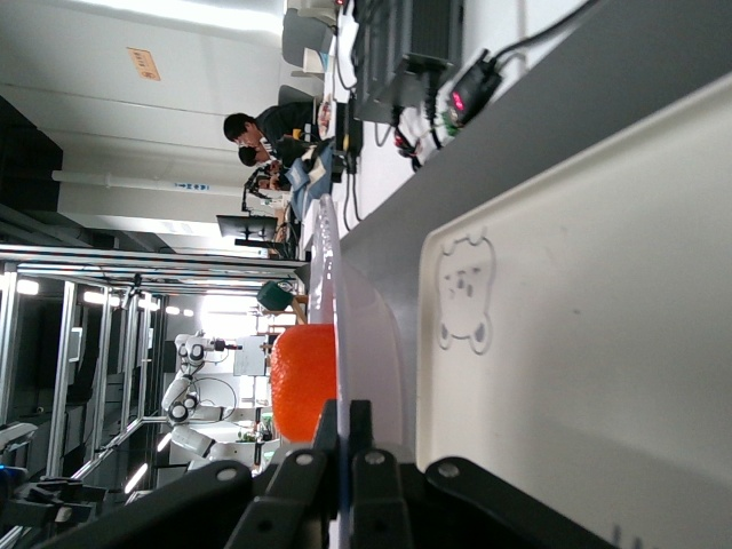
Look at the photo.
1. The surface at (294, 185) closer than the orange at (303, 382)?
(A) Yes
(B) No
B
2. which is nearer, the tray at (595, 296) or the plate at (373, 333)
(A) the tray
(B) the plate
B
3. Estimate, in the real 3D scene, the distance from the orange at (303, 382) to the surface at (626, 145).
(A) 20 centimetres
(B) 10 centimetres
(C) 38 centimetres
A
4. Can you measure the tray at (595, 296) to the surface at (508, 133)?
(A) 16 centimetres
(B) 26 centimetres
A
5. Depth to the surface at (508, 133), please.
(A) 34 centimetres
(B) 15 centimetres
A
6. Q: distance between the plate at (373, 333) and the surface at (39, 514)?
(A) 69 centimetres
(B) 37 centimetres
A
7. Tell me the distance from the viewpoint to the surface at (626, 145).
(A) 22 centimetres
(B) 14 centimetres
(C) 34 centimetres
A
